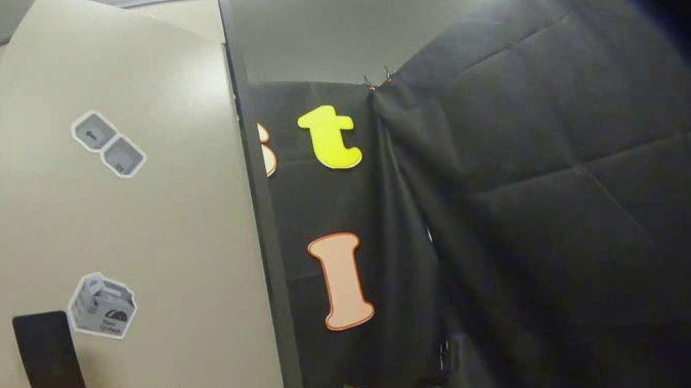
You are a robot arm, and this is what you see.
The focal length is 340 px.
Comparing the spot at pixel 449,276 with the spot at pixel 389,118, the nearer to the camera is the spot at pixel 449,276.
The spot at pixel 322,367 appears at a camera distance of 78 cm.
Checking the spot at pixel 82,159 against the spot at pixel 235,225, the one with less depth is the spot at pixel 82,159.
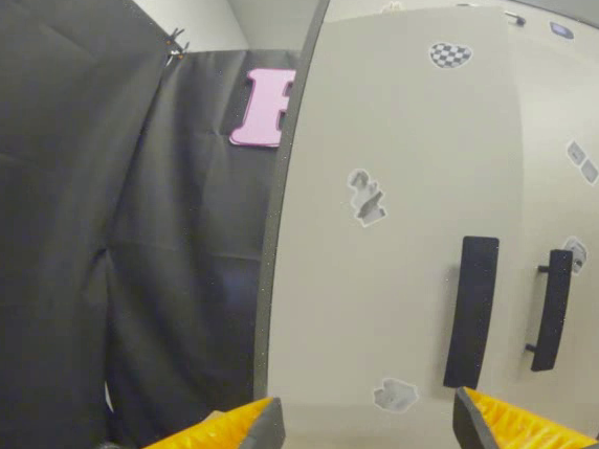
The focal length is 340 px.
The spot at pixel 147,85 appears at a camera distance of 104 cm.
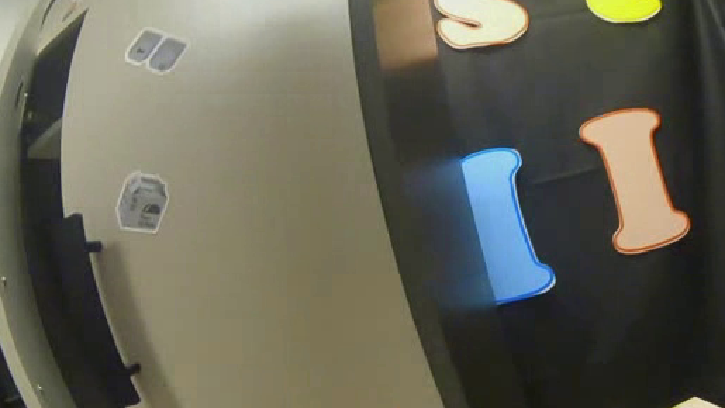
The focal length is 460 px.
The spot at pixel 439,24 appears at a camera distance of 84 cm.
